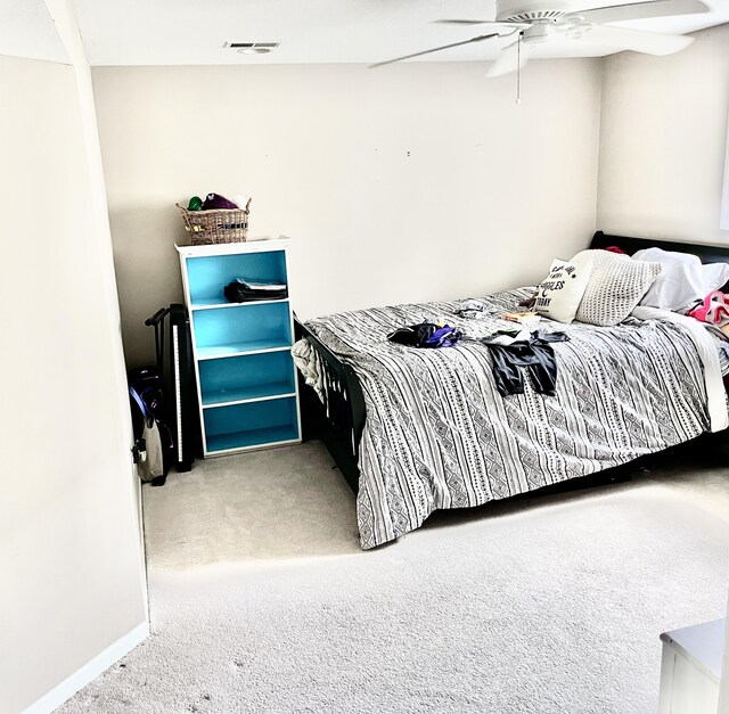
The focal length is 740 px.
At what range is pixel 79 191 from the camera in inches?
89.8

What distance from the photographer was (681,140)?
174 inches

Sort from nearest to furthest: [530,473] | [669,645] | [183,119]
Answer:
[669,645], [530,473], [183,119]

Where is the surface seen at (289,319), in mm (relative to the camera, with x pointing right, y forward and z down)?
(-444, 4398, -224)

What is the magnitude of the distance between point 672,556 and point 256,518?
183 cm

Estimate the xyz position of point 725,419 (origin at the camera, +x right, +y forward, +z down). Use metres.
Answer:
(1.75, 3.58, 0.30)

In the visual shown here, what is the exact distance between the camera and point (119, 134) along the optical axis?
4250 mm

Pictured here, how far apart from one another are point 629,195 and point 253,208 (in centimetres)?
248

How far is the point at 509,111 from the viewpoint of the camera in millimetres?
4914

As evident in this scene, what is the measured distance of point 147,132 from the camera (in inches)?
169

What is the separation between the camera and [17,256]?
2082 millimetres

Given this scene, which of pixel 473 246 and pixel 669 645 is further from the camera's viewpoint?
pixel 473 246

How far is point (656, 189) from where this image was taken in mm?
4672

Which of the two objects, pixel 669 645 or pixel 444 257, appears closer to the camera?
pixel 669 645

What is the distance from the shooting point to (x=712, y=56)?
4.12 meters

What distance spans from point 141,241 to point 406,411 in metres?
2.16

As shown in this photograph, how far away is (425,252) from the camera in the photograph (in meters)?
4.96

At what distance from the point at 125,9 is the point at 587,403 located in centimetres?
263

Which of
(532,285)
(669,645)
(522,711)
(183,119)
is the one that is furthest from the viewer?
(532,285)

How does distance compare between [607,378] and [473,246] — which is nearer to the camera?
[607,378]

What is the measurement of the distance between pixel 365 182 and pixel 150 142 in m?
1.33

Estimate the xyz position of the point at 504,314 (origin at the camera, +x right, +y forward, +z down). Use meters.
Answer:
(0.80, 4.25, -0.24)

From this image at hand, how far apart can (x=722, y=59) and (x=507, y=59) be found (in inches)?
57.3
